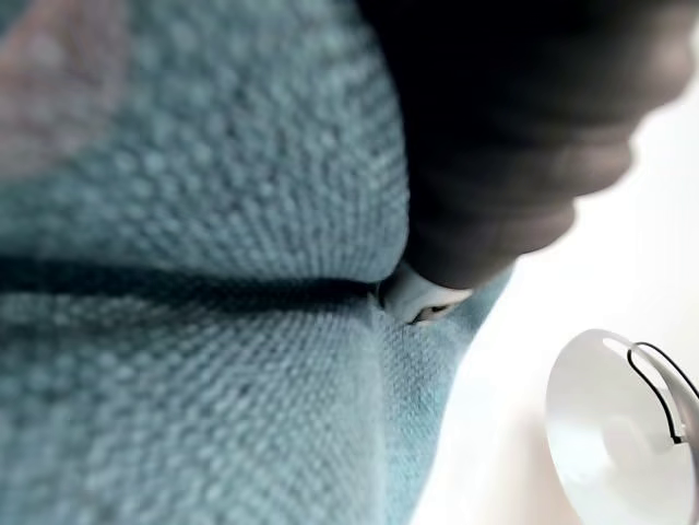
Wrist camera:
From the lens, the blue weave at pixel x=196, y=328 is about 6.1cm away.
From the lens, the dark cover at pixel x=513, y=130 is about 5.4cm away.
From the lens, point x=291, y=331 is about 7.4cm away.
From the lens, point x=449, y=219 is about 7.1cm away.
From the lens, point x=383, y=313 is about 10.0cm away.
From the lens, point x=335, y=501 is about 7.5cm away.
